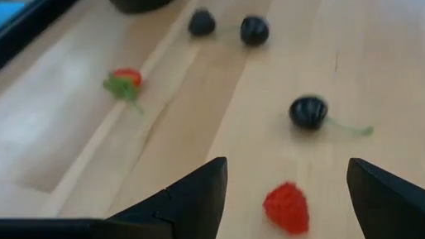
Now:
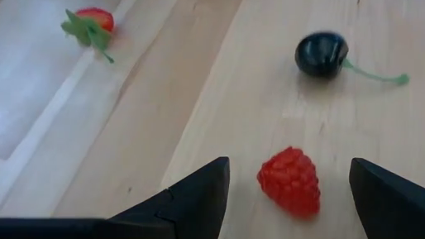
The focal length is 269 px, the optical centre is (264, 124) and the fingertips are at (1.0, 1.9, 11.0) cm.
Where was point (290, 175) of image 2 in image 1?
[288, 202]
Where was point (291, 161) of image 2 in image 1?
[288, 192]
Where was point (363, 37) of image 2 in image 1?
[338, 98]
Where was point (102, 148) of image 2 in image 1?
[133, 183]
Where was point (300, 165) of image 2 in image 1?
[295, 195]
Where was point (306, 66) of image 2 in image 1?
[297, 120]
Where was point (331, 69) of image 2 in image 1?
[316, 122]
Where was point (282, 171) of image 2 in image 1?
[281, 199]
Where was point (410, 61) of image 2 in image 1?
[374, 117]
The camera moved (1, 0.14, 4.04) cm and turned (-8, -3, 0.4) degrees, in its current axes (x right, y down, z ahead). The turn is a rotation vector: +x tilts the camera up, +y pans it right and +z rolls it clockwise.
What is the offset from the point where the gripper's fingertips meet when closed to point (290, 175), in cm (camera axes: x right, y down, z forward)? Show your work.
Match in image 1: (288, 202)
Lens distortion: small
Without the rotation = (288, 202) rotated by (8, 3, -0.4) degrees = (302, 163)
Disparity in x = 302 - 290 = 12 px
Pixels from centre = 302 - 264 = 38 px
Depth = (focal length × move right - pixels from centre × move ahead) / disparity = (269 × 1 - 38 × 4.04) / 12 = (269 - 153.52) / 12 = 115.48 / 12 = 9.6 cm
Right of the camera = (x - centre x) × depth / focal length = (290 - 264) × 9.6 / 269 = 0.9 cm
Down from the camera = (y - centre y) × depth / focal length = (175 - 124) × 9.6 / 269 = 1.8 cm
Offset = (right, down, depth) - fingertips = (0.9, 1.8, 9.6) - (1.0, 1.9, 11.0) = (-0.1, -0.1, -1.4) cm
Between the fingers? yes
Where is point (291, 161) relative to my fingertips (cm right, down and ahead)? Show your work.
Match in image 1: (288, 192)
Lens distortion: small
Without the rotation = (288, 192) rotated by (8, 3, -0.4) degrees = (302, 153)
Disparity in x = 302 - 291 = 11 px
Pixels from centre = 302 - 264 = 38 px
Depth = (focal length × move right - pixels from centre × move ahead) / disparity = (269 × 1 - 38 × 4.04) / 11 = (269 - 153.52) / 11 = 115.48 / 11 = 10.5 cm
Right of the camera = (x - centre x) × depth / focal length = (291 - 264) × 10.5 / 269 = 1.1 cm
Down from the camera = (y - centre y) × depth / focal length = (161 - 124) × 10.5 / 269 = 1.4 cm
Offset = (right, down, depth) - fingertips = (1.1, 1.4, 10.5) - (1.0, 1.9, 11.0) = (0.1, -0.5, -0.5) cm
Between the fingers? yes
